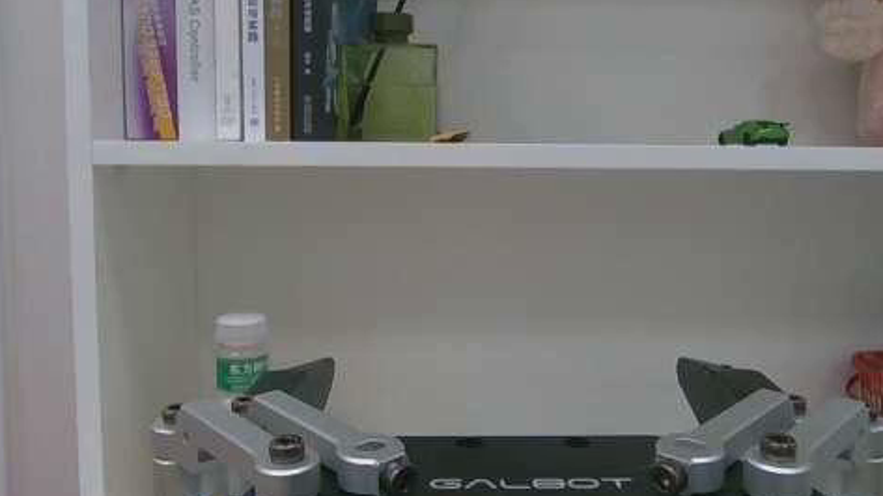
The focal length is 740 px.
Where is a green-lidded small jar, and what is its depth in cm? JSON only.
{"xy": [389, 71], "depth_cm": 66.1}
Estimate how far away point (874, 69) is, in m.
0.725
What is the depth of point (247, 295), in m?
0.788
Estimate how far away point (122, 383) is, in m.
0.593
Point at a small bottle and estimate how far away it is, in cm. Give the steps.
Pixel: (239, 332)
Endpoints: (217, 354), (267, 354)
Size in the image = 267 − 217 = 50 px
True size ≈ 3.8 cm
Depth = focal length × true size ÷ size in the image = 740 × 3.8 ÷ 50 = 56.2 cm
